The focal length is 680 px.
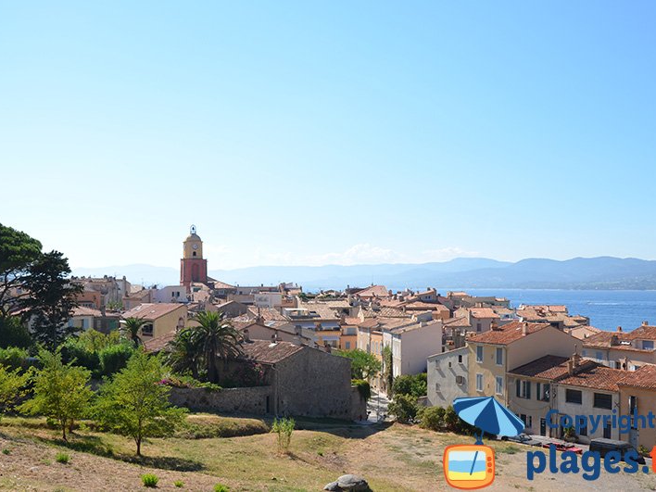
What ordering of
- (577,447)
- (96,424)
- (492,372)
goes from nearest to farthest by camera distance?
(96,424) → (577,447) → (492,372)

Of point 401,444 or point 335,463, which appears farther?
point 401,444

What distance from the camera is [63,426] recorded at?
29831 millimetres

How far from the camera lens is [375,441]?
45.0 metres

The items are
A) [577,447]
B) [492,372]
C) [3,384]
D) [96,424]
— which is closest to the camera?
[3,384]

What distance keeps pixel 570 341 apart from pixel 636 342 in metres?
6.10

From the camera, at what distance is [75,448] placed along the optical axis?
2808cm

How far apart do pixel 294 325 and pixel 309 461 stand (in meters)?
38.6

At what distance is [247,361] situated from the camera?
4960cm

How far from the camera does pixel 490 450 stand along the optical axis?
2479cm

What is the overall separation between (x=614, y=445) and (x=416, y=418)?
16747 millimetres

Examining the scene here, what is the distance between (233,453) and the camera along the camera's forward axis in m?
34.0

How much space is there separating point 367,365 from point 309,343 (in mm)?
7243

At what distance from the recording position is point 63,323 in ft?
175

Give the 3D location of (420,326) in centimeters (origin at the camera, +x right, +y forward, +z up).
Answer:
(941, 7003, -824)

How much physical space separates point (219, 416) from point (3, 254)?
754 inches

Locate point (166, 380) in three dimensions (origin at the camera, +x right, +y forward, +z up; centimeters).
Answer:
(-1051, 4422, -874)

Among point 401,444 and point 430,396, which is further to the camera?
point 430,396

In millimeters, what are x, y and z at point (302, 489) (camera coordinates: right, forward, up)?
(-980, 26234, -9358)

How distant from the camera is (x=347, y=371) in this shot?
52.9m

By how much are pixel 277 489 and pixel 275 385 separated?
22708 millimetres

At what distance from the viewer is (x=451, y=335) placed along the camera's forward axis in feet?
258

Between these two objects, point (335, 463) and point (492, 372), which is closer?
point (335, 463)
